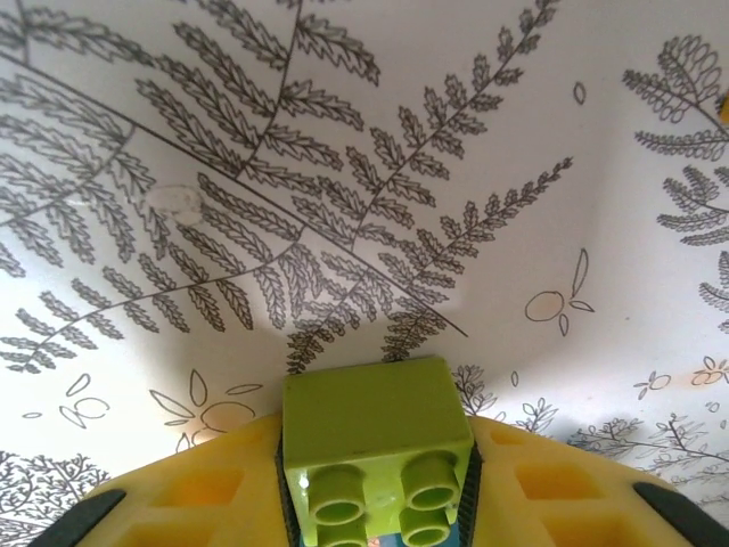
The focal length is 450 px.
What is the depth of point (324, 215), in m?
0.065
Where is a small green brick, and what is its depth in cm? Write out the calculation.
Pixel: (376, 432)
Edges: (283, 466), (471, 445)
Span in the image = sqrt((471 - 283)^2 + (466 - 445)^2) = 189 px
Actual span: about 3.2 cm
Distance from the camera = focal length * actual span / span in the image = 450 * 3.2 / 189 = 7.6 cm
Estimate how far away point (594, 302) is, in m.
0.088
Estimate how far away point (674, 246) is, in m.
0.083
